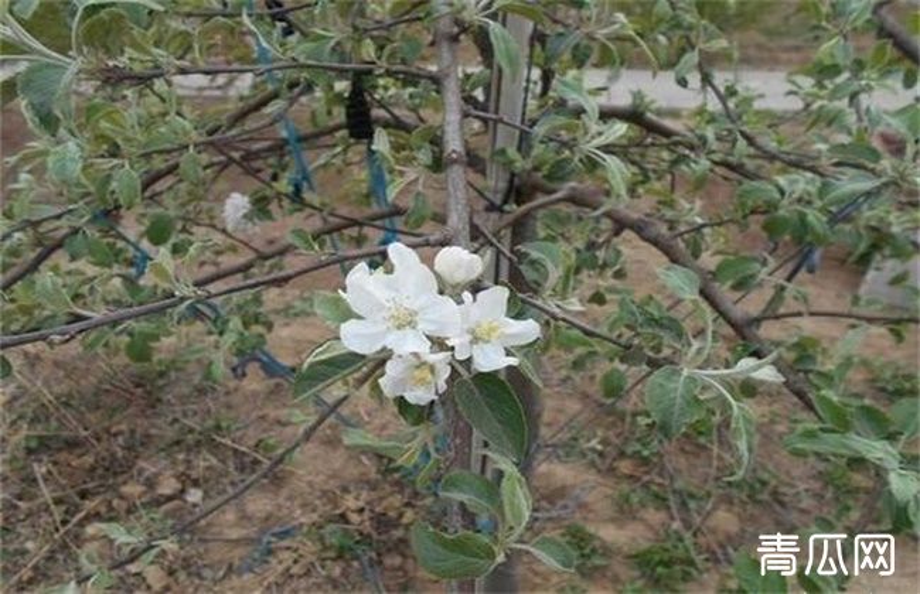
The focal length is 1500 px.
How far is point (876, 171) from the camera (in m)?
0.949
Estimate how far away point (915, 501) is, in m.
0.744
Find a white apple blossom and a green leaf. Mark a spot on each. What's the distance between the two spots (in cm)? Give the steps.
White apple blossom: at (397, 307), depth ≈ 59.6 cm
Green leaf: at (842, 446), depth ≈ 75.9 cm
Offset across the image ≈ 22.9 cm
Depth offset = 75.9 − 59.6 = 16.3 cm
Straight-line distance = √(offset across the image² + depth offset²) = √(22.9² + 16.3²) = 28.1 cm
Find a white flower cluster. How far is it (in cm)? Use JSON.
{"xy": [429, 321], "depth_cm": 59.4}
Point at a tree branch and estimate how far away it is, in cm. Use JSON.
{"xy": [234, 492], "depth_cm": 87.8}
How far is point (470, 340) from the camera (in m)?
0.606
